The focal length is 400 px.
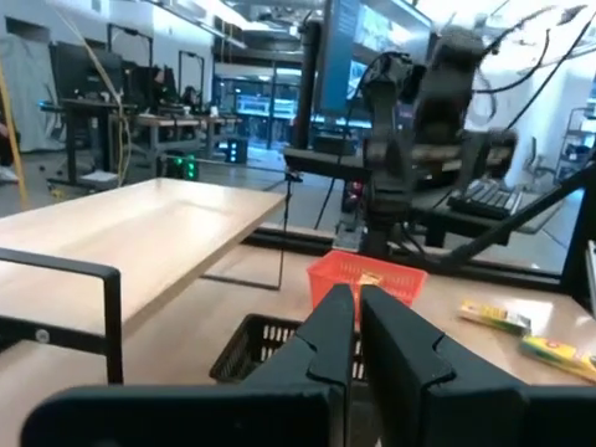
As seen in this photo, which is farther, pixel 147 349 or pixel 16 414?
pixel 147 349

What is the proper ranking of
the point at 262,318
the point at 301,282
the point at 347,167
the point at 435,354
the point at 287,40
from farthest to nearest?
the point at 287,40
the point at 347,167
the point at 301,282
the point at 262,318
the point at 435,354

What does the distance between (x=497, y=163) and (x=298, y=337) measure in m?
0.50

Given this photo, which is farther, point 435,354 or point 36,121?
point 36,121

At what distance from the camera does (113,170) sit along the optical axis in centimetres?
372.9

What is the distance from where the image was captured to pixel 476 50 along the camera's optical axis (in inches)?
19.57

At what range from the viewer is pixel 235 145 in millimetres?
4297

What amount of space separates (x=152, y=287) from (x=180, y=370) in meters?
0.19

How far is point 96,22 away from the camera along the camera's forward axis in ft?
13.10

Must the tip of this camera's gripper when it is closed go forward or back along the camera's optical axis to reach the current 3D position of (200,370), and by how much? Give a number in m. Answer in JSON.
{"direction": "forward", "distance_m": 0.312}

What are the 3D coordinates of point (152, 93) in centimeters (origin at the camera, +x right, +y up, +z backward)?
(-139.8, 124.7, -392.5)

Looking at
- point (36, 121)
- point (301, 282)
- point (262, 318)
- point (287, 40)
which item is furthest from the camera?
point (287, 40)

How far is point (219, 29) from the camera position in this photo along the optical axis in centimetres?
424.2

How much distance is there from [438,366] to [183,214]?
405mm

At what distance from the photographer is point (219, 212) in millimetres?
460

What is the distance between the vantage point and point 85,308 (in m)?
0.23

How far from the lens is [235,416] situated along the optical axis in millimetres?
36

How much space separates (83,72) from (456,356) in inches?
164.35

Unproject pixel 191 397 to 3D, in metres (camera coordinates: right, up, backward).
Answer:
(-0.009, -0.015, -0.036)

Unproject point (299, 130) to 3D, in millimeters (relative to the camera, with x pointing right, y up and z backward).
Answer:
(7, 293, -1278)

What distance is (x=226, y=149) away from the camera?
4295 millimetres

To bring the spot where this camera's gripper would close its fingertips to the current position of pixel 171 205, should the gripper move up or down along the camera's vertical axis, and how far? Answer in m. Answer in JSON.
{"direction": "up", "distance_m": 0.041}

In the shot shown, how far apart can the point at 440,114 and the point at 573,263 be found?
429 millimetres

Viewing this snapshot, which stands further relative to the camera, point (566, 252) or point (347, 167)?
point (347, 167)

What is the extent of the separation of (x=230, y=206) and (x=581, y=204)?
613 millimetres

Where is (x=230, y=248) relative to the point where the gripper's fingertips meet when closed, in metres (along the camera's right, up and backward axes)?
(-0.078, -0.004, -0.269)

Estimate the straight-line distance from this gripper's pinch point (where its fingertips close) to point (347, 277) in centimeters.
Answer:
52.9
